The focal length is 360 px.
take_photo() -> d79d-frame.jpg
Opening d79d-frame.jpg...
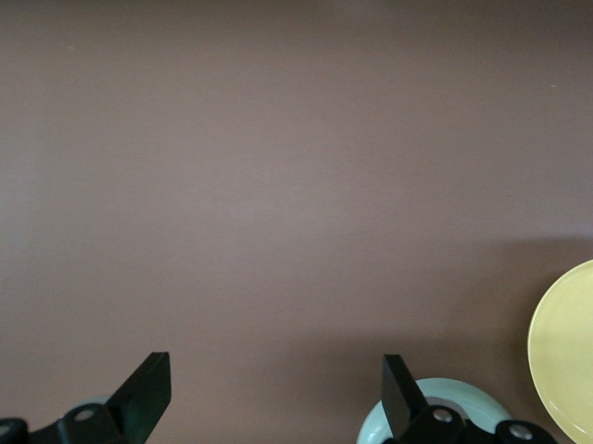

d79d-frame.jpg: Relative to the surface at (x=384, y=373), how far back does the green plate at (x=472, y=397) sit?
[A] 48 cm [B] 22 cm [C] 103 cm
B
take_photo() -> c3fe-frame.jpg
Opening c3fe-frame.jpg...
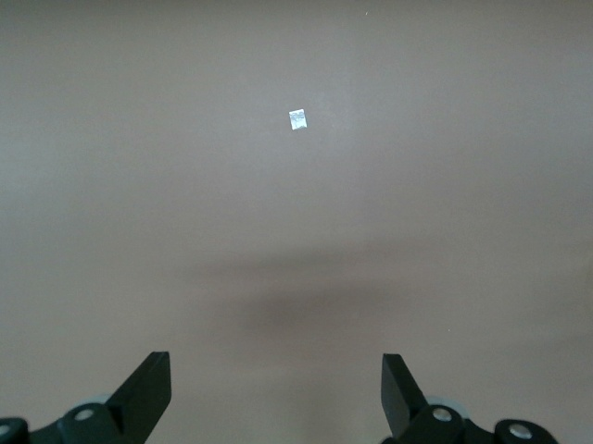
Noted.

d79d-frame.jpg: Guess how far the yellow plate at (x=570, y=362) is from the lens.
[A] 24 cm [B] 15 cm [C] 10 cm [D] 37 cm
D
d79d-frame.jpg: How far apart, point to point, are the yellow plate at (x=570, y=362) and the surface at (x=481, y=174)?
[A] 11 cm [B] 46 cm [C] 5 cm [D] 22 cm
D
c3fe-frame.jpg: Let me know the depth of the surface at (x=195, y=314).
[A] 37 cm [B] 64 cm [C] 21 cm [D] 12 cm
B
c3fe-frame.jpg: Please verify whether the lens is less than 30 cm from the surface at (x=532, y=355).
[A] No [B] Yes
A
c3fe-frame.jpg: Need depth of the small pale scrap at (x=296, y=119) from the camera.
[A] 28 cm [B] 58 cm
B
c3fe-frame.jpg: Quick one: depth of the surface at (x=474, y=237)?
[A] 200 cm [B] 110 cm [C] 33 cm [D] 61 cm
D
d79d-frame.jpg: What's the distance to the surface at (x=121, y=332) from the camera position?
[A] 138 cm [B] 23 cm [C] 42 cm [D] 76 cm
C
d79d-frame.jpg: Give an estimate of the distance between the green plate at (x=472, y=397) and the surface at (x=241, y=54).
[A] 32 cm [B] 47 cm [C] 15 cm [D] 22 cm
B
